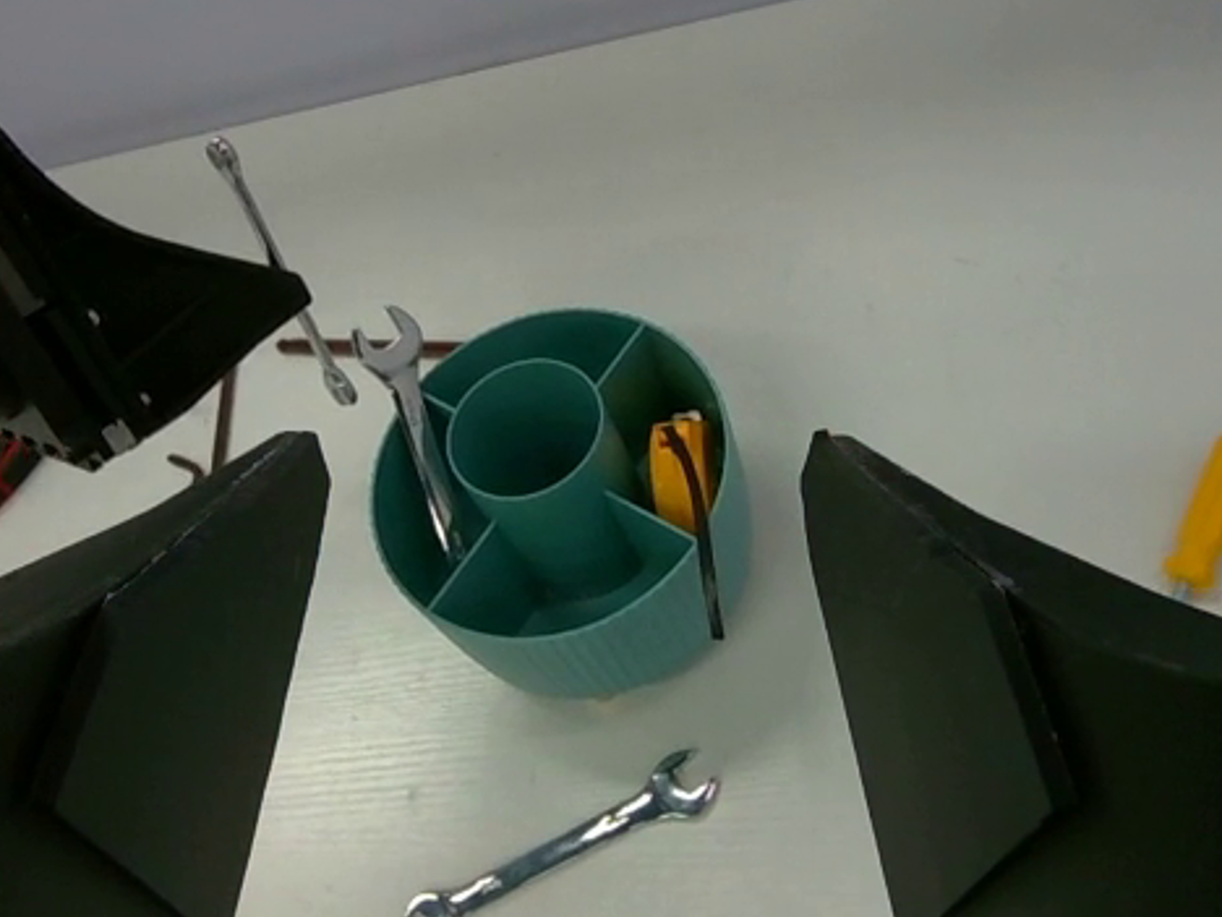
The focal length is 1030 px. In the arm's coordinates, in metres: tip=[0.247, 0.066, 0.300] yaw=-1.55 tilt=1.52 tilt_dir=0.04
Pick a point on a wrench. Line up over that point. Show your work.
Wrench: pixel (667, 800)
Where the gripper would land: (793, 851)
Offset right in the picture: about -0.046 m
Offset up in the picture: about 0.020 m
Picture right, in the arm's axes = (cos(yaw), sin(yaw)) = (cos(-1.55), sin(-1.55)) = (0.021, -1.000)
Picture up, in the arm's axes = (-sin(yaw), cos(yaw)) = (1.000, 0.021)
Move = offset right * picture right + offset up * picture up = -0.046 * (0.021, -1.000) + 0.020 * (1.000, 0.021) = (0.019, 0.046) m
Goal = tip + move = (0.247, 0.066) + (0.019, 0.046) = (0.266, 0.112) m
Distance to move = sqrt(0.019^2 + 0.046^2) = 0.050 m
Lined up to begin with (within 0.02 m)? 0.050 >= 0.02, so no
